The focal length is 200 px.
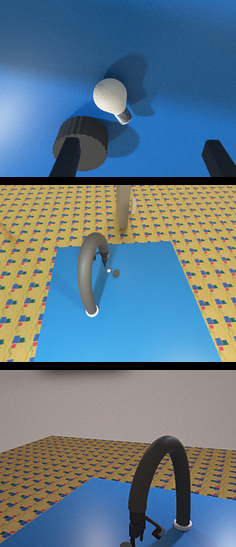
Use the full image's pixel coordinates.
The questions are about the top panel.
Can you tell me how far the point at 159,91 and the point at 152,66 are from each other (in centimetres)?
2.8

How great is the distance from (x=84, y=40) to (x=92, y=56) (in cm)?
1.5

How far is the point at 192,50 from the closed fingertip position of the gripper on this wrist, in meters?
0.111

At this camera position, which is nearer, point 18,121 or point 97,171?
point 18,121

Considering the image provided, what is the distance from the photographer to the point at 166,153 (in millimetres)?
243

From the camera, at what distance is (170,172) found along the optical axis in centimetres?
26.1

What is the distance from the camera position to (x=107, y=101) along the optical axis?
16.9 centimetres

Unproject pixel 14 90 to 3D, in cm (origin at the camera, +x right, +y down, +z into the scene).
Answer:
(-10.1, 0.2, 19.9)

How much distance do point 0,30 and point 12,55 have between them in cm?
2.3

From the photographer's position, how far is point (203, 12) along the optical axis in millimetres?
160

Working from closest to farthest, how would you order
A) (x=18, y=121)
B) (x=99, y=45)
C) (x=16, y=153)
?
(x=99, y=45), (x=18, y=121), (x=16, y=153)

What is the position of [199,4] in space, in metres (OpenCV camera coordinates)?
(0.063, -0.065, 0.157)

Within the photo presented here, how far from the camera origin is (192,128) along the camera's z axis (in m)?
0.223

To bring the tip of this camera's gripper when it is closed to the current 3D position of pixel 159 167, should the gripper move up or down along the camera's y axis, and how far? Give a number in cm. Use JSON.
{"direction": "down", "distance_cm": 7.0}

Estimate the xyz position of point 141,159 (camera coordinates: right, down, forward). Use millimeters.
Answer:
(29, 87, 249)

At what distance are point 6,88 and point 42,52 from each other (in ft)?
0.183

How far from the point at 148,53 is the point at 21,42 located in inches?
4.34

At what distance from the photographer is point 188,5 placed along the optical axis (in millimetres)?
158

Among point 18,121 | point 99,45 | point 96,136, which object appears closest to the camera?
point 99,45

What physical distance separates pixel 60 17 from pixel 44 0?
0.054 ft

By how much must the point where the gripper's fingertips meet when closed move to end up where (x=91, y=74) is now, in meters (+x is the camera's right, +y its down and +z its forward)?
(-0.037, -0.042, 0.088)

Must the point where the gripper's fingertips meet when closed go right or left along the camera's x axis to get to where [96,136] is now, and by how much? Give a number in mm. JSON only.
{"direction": "left", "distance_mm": 33}

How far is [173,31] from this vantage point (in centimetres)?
16.8

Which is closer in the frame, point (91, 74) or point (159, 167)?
point (91, 74)

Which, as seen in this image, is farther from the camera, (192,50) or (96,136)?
(96,136)

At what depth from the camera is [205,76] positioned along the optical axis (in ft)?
0.622

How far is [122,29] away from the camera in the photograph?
0.549ft
